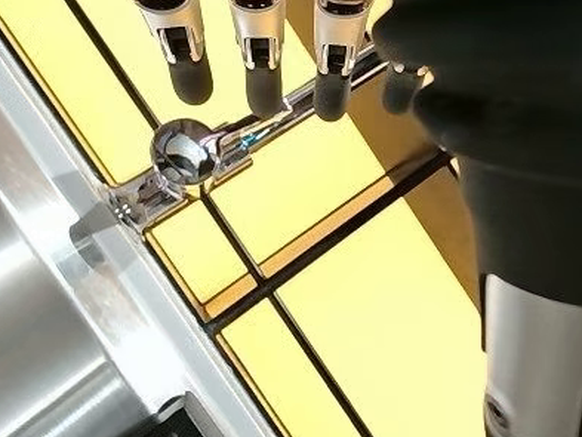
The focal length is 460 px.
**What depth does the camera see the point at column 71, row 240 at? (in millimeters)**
approx. 312 mm

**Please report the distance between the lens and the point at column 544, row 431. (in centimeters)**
approx. 7.9 cm

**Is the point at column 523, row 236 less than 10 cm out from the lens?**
yes

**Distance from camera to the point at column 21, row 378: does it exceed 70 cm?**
no

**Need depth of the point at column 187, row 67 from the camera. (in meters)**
approx. 0.162 m

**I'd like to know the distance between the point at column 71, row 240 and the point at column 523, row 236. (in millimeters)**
approx. 307 mm

